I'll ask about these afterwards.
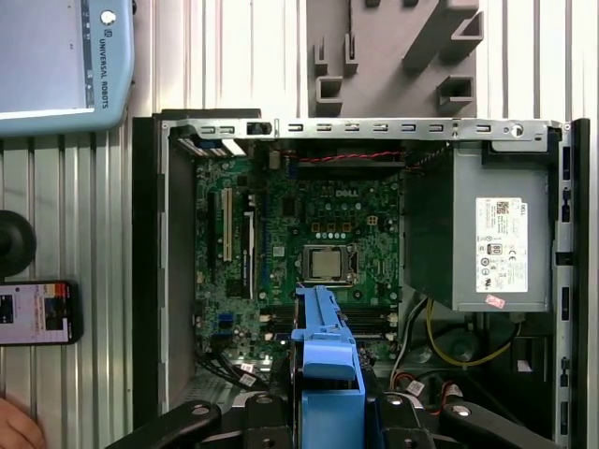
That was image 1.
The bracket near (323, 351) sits 13.2 centimetres from the camera.
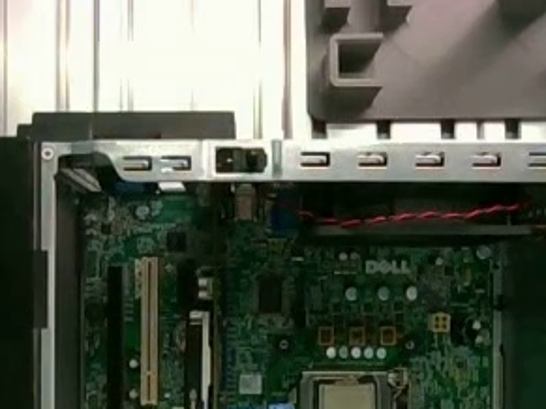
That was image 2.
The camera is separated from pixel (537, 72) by 47.0 centimetres.
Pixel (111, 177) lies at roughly 30.5 centimetres from the camera.
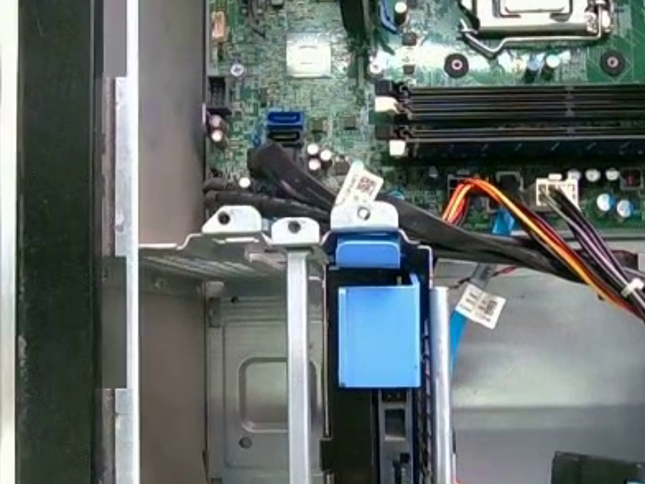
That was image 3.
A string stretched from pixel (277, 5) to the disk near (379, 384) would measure 22.1 centimetres.
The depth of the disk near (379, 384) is 16.2 centimetres.
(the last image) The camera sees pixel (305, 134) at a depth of 31.5 centimetres.
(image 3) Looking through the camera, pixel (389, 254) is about 16.3 centimetres away.
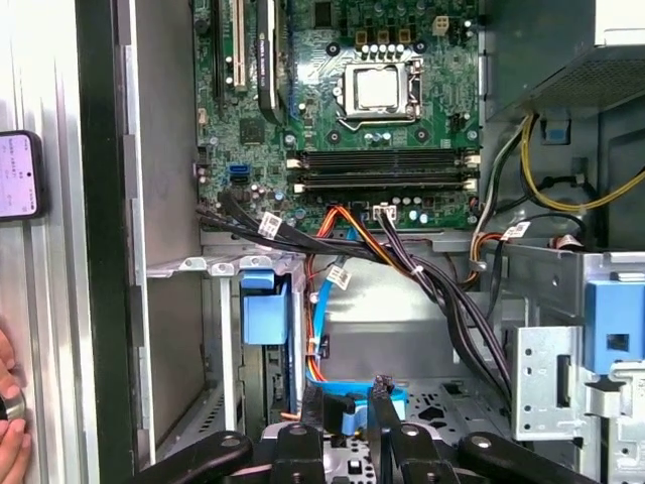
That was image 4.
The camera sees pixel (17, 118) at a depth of 36.8 centimetres.
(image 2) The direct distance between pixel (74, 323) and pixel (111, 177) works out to 13.1 centimetres.
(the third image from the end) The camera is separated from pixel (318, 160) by 28.9 centimetres.
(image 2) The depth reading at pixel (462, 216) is 30.1 centimetres.
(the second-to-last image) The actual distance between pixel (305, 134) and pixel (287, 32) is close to 5.1 centimetres.
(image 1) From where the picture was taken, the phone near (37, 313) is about 44.9 centimetres away.
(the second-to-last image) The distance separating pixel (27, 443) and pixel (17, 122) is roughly 7.5 centimetres.
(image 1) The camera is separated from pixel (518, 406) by 35.7 centimetres.
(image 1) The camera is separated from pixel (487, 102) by 45.7 centimetres.
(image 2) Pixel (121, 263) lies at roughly 43.5 centimetres from the camera.
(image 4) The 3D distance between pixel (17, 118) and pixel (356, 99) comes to 31.4 centimetres.
